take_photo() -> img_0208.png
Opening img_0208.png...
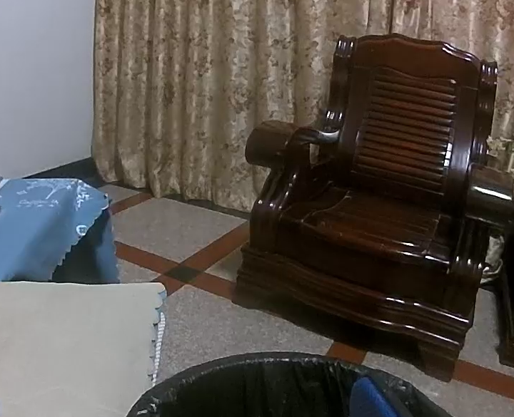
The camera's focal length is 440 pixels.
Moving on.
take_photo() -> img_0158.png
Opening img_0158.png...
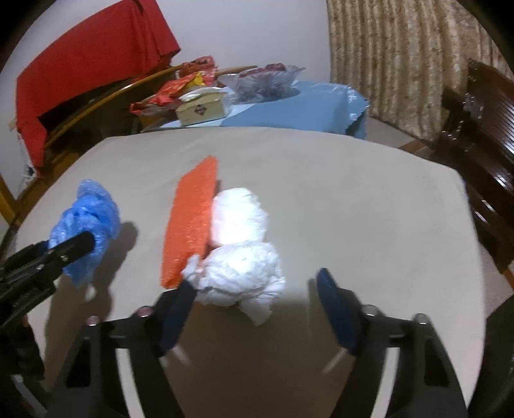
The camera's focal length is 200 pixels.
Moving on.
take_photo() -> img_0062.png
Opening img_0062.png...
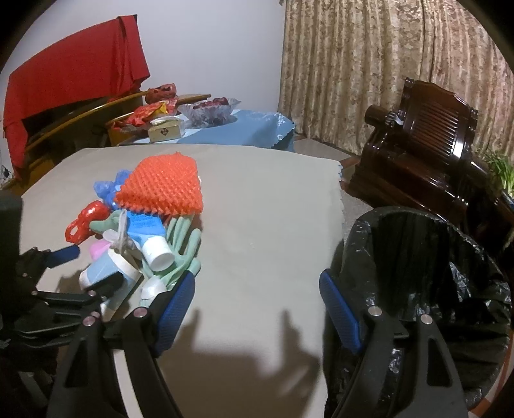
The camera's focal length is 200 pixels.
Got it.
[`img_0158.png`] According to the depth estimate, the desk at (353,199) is 0.18 m from the camera.
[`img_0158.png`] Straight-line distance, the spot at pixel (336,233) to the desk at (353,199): 0.05 m.
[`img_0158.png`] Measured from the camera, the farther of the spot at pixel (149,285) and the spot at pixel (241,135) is the spot at pixel (241,135).
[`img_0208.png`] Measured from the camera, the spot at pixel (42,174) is 2.38 m away.
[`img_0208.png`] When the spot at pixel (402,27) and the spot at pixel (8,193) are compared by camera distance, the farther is the spot at pixel (402,27).
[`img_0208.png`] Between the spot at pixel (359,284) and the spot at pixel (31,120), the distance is 1.97 m.
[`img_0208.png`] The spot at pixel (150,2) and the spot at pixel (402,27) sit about 1.40 m from each other.
